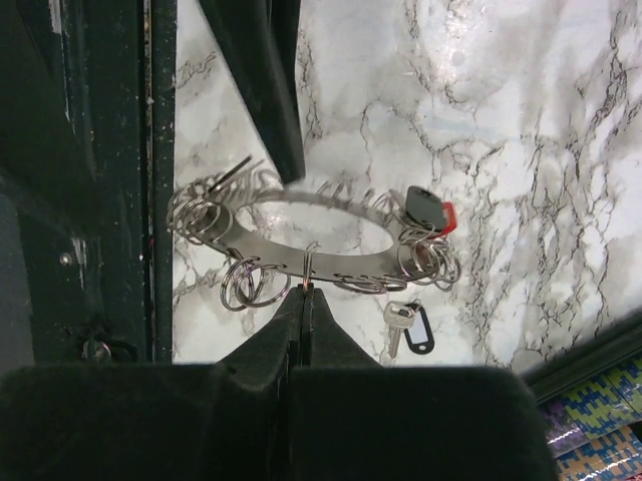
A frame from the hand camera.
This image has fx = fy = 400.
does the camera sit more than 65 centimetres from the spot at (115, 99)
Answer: No
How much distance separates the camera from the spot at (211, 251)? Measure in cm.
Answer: Somewhere near 34 centimetres.
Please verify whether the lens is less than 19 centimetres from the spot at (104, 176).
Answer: No
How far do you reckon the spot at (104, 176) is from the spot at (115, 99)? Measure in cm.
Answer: It comes to 7 centimetres.
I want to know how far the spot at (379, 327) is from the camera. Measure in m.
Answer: It's 0.34 metres away.
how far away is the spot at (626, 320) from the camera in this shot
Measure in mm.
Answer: Approximately 296 millimetres.
